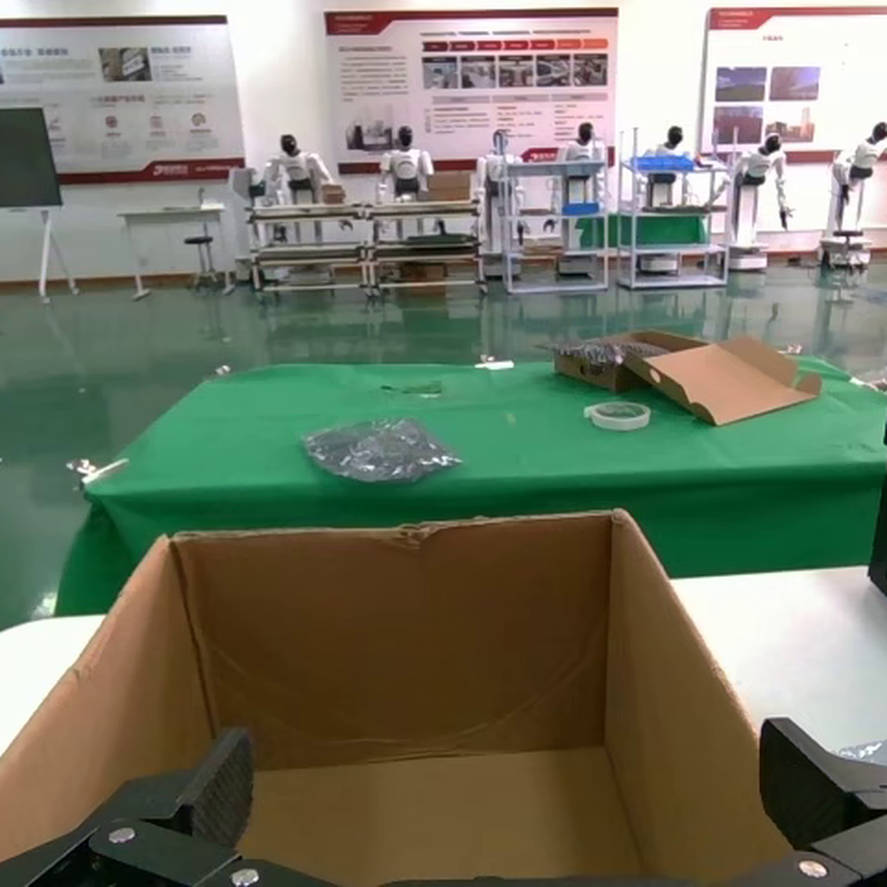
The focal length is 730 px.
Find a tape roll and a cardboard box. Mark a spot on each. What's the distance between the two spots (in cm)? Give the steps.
Tape roll: pixel (616, 416), depth ≈ 108.9 cm
Cardboard box: pixel (734, 379), depth ≈ 116.9 cm
Difference across the image ≈ 21.6 cm
Depth difference = 116.9 - 108.9 = 8.0 cm
Distance = sqrt(difference across the image^2 + depth difference^2) = sqrt(21.6^2 + 8.0^2) = 23.0 cm
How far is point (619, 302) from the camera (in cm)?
611.0
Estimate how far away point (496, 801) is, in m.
0.397
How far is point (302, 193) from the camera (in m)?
6.475
